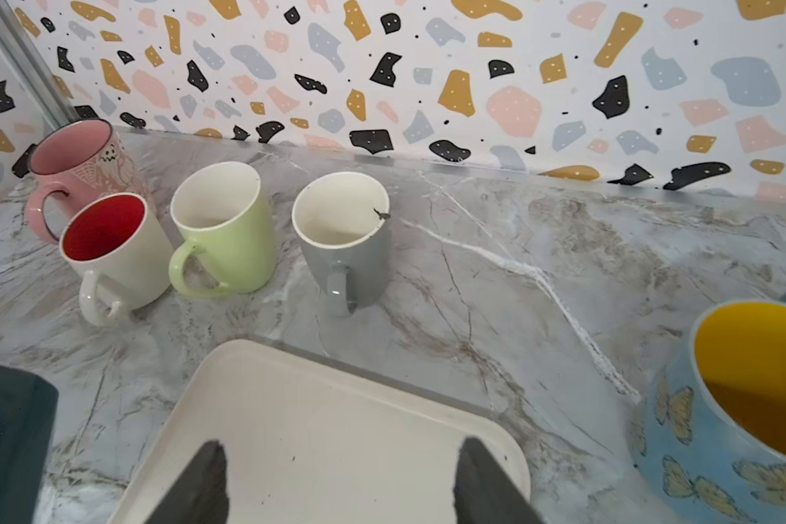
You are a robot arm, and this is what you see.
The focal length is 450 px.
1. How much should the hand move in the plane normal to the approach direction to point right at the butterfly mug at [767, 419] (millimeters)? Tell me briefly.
Shift 261 mm right and 145 mm down.
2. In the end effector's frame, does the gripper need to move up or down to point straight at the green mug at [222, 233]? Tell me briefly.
Go down.
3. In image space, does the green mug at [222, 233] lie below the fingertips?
No.
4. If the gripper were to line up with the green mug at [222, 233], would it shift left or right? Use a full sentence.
With respect to the fingers, the green mug at [222, 233] is located on the left.
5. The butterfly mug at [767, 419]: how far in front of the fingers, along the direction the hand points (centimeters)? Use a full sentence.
Along the gripper's pointing direction, the butterfly mug at [767, 419] lies ahead of the fingertips by 13.3 cm.
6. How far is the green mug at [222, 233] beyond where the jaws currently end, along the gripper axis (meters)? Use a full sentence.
Projected onto the approach axis, the distance from the fingertips to the green mug at [222, 233] comes to 0.268 m.
